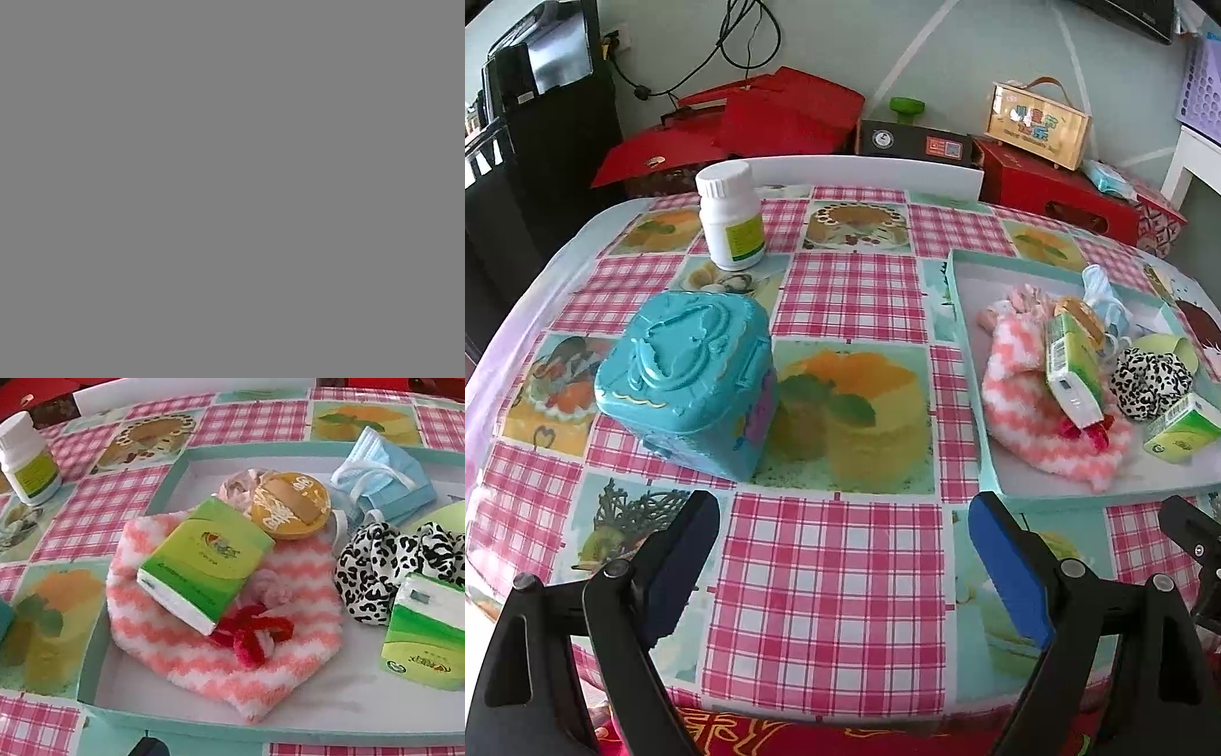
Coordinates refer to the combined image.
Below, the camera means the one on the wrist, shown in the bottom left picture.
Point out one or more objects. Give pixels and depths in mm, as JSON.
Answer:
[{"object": "pink-and-white fuzzy cloth", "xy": [186, 654], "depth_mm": 204}]

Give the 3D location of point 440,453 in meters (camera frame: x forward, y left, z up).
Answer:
(0.264, -0.161, 0.100)

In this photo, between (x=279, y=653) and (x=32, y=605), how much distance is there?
0.21 meters

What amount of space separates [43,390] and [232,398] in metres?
0.43

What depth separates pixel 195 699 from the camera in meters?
0.19

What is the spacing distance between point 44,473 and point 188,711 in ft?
1.05

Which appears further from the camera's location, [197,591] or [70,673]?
[70,673]

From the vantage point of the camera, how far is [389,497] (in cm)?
23.3

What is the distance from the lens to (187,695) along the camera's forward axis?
0.20 metres

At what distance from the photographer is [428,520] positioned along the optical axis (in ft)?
0.74

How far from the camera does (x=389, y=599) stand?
18.4 centimetres

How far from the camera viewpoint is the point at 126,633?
0.20 meters

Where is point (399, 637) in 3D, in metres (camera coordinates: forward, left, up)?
(0.148, -0.072, -0.030)

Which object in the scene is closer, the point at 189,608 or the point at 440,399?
the point at 189,608

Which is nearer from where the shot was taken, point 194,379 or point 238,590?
point 238,590

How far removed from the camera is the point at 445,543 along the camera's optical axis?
166 mm

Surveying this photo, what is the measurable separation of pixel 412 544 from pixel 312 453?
0.503 ft

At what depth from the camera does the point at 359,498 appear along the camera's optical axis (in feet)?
0.77
